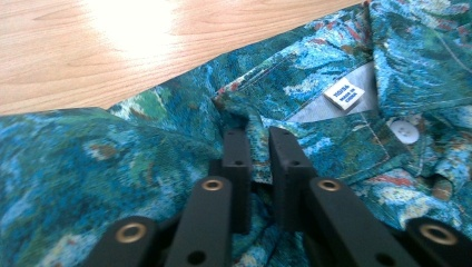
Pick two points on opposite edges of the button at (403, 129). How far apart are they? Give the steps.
Physical size ≈ 1.1 cm
Endpoints: (397, 121), (414, 142)
Size in the image = √((414 - 397)² + (142 - 121)²) = 27 px
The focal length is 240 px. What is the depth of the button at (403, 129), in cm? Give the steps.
Distance from the camera = focal length · physical size / size in the image = 240 · 1.1 / 27 = 9.8 cm
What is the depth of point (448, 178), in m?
0.093
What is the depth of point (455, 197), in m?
0.092
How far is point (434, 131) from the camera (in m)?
0.108
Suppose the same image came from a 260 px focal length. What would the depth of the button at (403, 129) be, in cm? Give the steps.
Distance from the camera = focal length · physical size / size in the image = 260 · 1.1 / 27 = 10.6 cm
